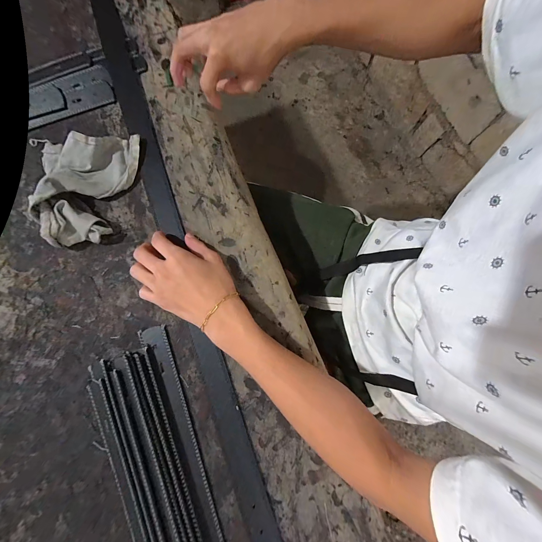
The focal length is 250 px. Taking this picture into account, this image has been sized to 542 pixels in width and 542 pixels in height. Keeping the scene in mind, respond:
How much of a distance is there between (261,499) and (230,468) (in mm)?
48

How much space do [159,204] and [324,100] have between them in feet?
4.324

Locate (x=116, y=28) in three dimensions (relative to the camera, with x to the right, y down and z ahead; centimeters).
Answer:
(-24.8, -39.0, 40.8)

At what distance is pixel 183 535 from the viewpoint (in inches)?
10.35

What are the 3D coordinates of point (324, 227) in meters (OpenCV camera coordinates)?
(0.105, -0.086, 0.498)

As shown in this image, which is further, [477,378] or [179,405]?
[179,405]

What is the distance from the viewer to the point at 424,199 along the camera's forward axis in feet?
4.027

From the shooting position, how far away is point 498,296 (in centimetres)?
22.6

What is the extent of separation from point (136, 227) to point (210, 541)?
0.381m

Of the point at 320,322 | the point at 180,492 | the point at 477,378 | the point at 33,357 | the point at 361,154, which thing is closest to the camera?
the point at 477,378

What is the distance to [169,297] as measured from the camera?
0.283 metres

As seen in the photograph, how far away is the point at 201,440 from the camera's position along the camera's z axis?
30.1 cm

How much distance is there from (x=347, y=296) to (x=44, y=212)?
1.447 feet

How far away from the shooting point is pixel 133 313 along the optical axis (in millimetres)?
328

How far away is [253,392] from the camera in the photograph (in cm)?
31.1

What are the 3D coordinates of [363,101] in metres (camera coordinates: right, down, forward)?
(0.499, -0.918, 1.370)

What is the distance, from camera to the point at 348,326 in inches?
16.73

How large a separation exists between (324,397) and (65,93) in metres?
0.543

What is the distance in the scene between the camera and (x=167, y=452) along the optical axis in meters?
0.282

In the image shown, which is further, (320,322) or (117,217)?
(320,322)

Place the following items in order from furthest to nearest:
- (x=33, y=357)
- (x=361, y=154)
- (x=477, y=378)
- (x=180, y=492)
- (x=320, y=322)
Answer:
(x=361, y=154)
(x=320, y=322)
(x=33, y=357)
(x=180, y=492)
(x=477, y=378)

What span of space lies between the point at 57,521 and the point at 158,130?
50.4 cm

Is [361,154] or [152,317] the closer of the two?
[152,317]
